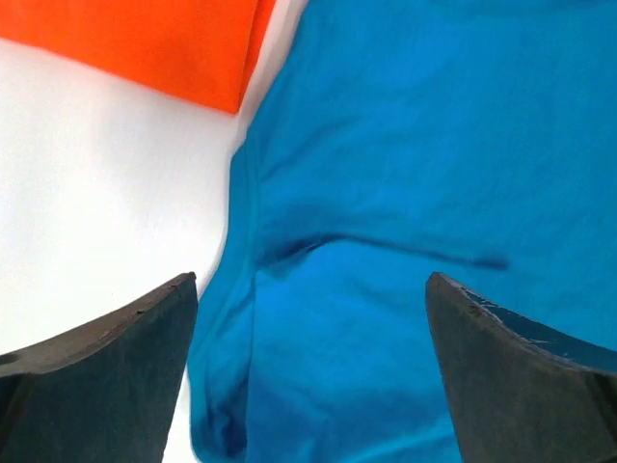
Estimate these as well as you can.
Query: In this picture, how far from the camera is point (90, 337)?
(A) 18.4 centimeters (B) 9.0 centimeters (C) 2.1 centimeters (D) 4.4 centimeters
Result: B
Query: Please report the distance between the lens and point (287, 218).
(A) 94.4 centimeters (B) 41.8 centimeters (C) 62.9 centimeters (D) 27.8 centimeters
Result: D
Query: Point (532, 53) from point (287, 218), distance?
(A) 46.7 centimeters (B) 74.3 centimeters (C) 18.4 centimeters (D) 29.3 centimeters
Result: C
